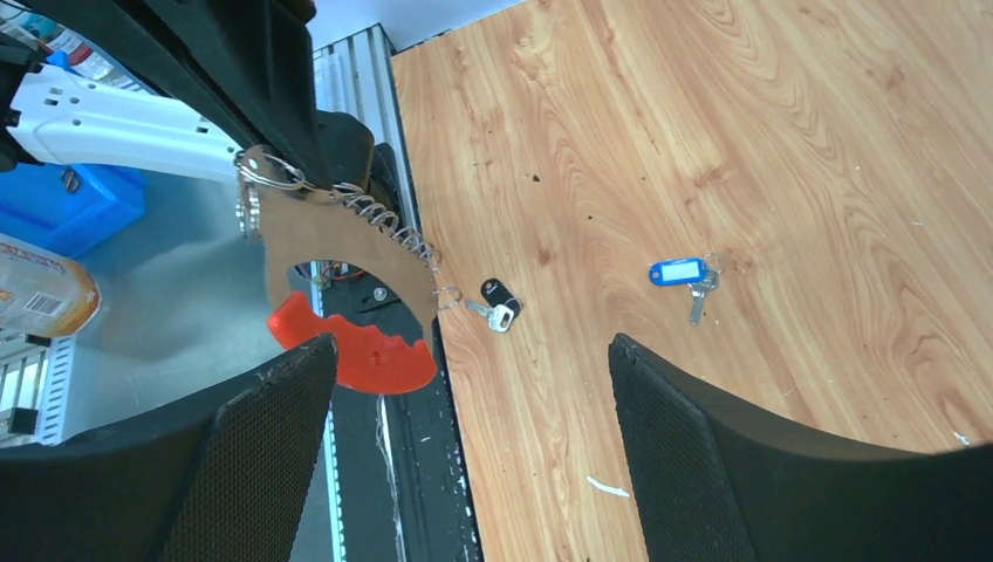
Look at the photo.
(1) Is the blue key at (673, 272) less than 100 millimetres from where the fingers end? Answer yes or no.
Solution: no
